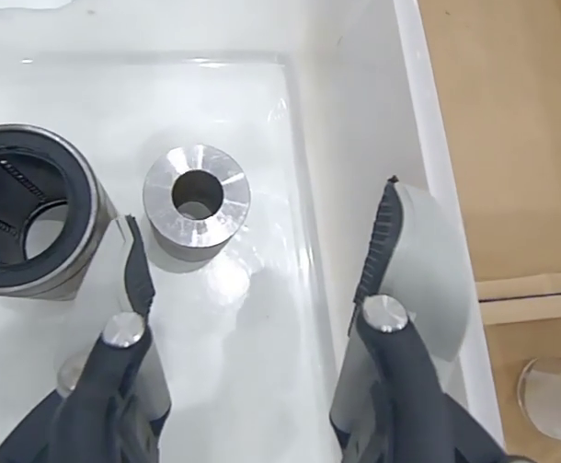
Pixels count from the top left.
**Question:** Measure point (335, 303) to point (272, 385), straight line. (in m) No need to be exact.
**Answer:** About 0.05 m.

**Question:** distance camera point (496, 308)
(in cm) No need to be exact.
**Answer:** Approximately 15 cm.

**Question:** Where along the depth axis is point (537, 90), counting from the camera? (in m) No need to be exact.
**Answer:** I'd say 0.26 m.

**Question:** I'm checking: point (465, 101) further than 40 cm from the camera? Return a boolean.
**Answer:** false

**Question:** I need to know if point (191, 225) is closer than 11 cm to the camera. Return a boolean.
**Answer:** false

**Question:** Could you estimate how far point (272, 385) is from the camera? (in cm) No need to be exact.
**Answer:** Its depth is about 20 cm.

